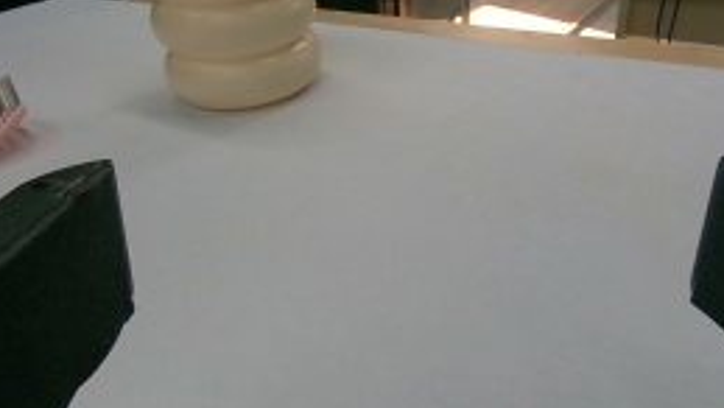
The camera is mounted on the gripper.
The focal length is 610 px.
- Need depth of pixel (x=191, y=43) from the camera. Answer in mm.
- That's 357 millimetres.
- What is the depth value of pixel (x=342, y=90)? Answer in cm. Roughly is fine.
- Close to 39 centimetres.
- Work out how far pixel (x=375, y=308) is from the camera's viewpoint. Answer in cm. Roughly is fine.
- It's 22 centimetres away.
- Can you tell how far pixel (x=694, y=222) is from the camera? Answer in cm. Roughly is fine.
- The camera is 24 centimetres from pixel (x=694, y=222).
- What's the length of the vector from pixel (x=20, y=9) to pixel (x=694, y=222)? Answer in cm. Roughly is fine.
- Around 70 centimetres.
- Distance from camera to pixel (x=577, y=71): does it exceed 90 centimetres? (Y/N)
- N
